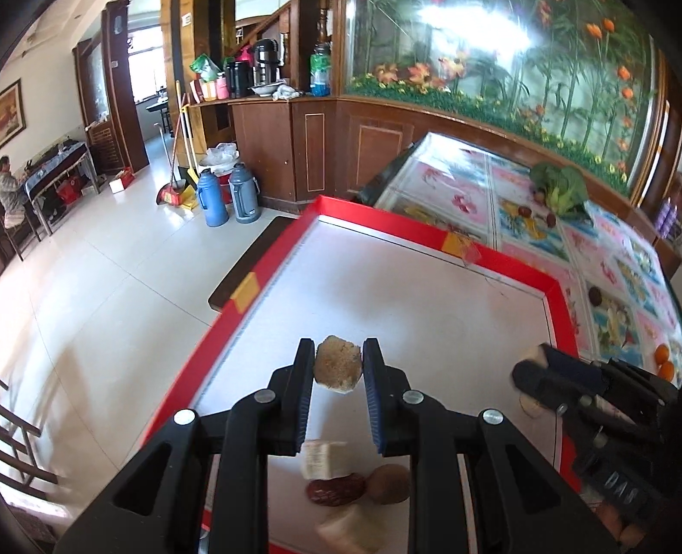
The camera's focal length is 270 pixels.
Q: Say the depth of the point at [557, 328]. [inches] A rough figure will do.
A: 7
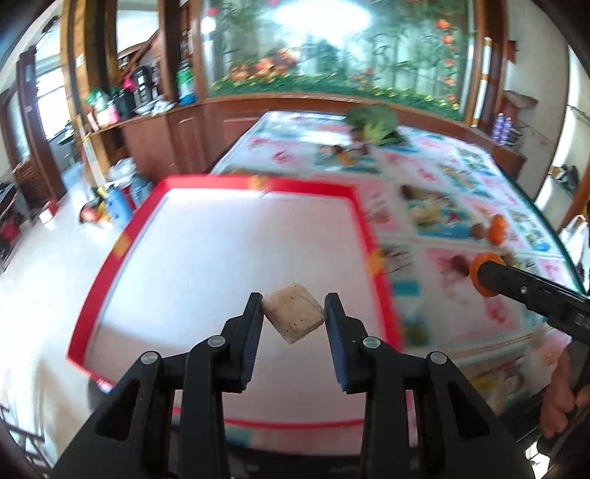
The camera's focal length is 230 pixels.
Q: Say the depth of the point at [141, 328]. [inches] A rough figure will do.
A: 6
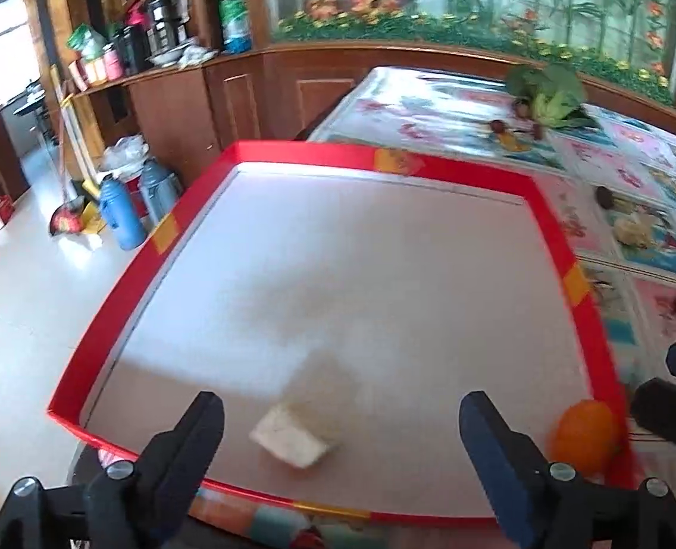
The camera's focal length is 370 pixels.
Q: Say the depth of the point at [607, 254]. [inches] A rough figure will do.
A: 10
